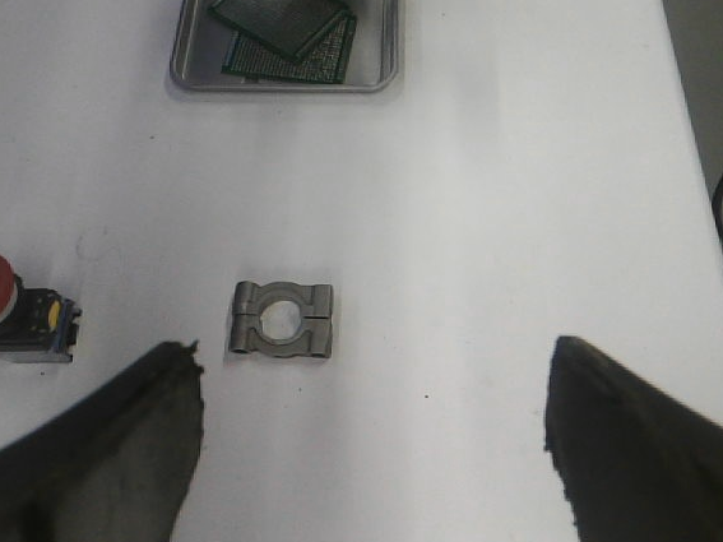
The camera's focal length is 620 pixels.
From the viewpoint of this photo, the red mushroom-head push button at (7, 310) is 28 cm away.
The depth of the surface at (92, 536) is 8 cm.
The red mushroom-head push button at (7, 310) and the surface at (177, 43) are 21 cm apart.
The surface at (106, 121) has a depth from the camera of 40 cm.
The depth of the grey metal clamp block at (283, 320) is 34 cm.
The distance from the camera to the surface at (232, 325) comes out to 33 cm.
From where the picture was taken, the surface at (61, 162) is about 39 cm away.
